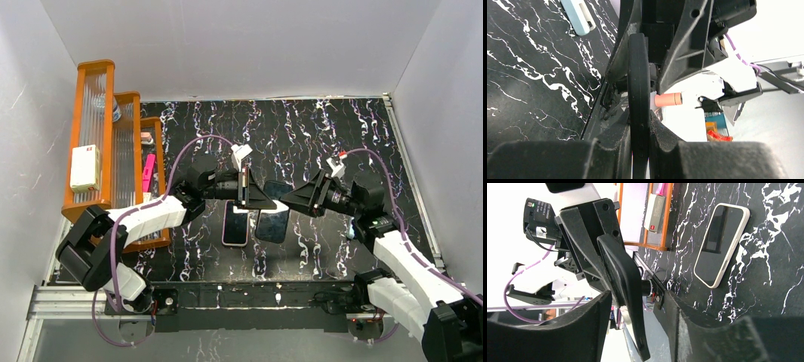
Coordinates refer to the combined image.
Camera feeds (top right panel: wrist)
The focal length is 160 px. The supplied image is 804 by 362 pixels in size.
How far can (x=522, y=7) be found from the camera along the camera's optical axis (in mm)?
259

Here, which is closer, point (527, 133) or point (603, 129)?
point (527, 133)

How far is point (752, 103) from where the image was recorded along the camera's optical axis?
2.704m

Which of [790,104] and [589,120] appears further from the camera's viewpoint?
[790,104]

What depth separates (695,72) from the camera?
7.03 inches

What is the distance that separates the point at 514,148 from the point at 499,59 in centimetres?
25.8

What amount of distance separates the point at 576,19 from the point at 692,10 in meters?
0.286

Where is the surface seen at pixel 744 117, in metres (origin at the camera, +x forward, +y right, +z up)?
(2.650, 1.685, -0.447)

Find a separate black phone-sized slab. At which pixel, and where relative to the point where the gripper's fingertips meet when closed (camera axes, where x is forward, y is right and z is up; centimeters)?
(638,67), offset (-6.4, 0.0, 3.0)

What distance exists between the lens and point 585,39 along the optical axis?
0.394m

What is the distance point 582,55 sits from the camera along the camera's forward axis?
0.379m

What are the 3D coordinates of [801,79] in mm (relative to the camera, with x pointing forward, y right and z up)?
(648, 643, 47)

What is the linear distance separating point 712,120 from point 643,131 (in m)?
2.939

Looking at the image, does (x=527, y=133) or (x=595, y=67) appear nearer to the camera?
(x=527, y=133)

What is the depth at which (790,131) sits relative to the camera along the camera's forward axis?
237.4 centimetres

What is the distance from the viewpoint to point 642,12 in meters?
0.178

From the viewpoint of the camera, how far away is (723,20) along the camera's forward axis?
233 mm

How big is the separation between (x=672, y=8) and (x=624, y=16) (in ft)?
0.170
